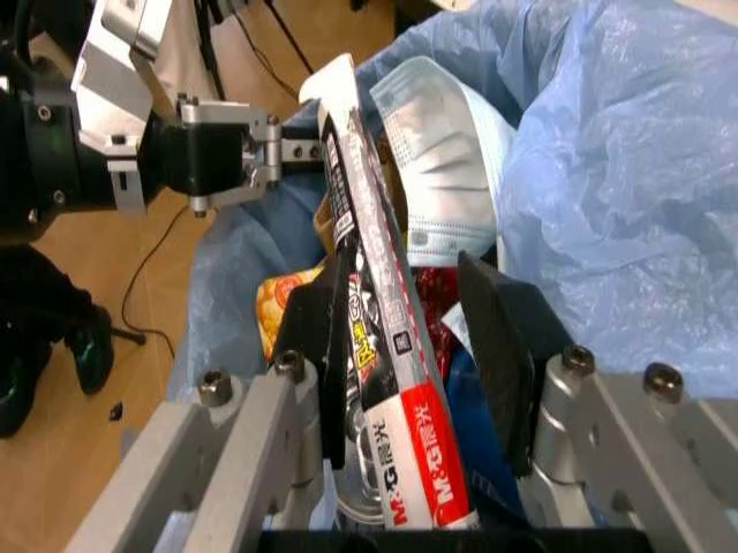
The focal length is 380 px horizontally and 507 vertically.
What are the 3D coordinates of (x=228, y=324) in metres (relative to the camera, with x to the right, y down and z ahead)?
(-0.074, 0.019, 0.200)

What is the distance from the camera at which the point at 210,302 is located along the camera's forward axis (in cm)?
19.6

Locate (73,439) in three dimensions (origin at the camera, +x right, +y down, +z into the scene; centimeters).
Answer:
(-98.1, 40.7, 123.6)

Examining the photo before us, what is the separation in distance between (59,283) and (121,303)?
21.3 cm

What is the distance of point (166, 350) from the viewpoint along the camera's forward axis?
4.284ft

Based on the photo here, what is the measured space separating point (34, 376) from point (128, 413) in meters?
0.42

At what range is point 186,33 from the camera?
1164 mm

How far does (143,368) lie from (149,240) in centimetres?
43.6

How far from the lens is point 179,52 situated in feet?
3.85

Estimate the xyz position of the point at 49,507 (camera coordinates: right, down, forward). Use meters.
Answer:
(-0.991, 0.539, 1.154)

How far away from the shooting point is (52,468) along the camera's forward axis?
1207mm

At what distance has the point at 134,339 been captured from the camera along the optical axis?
1341 millimetres

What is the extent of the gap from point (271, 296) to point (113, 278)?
62.62 inches

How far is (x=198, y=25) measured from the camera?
121.0 centimetres

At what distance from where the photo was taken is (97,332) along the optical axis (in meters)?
1.29

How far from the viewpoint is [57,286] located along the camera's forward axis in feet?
4.04
